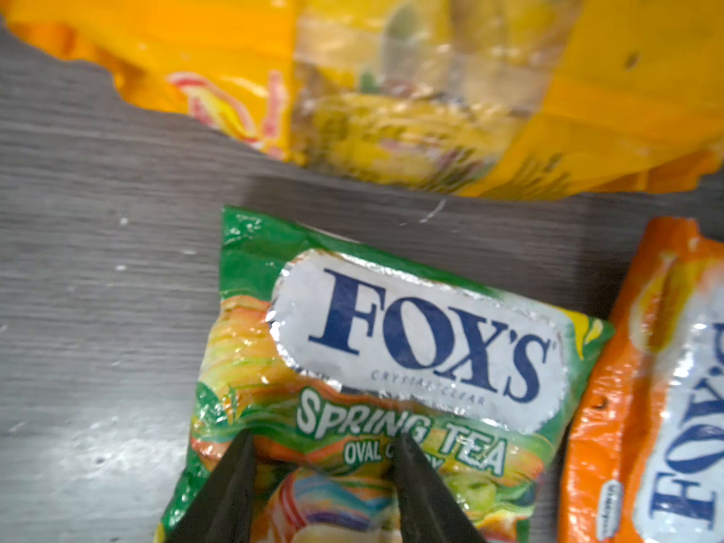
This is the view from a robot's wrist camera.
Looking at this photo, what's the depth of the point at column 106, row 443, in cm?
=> 9.6 cm.
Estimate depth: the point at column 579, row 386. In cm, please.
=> 11.2 cm.
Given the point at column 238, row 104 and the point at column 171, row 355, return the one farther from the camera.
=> The point at column 171, row 355.
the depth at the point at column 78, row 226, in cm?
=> 9.0 cm.
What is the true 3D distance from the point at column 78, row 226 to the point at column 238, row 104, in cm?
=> 7.5 cm.
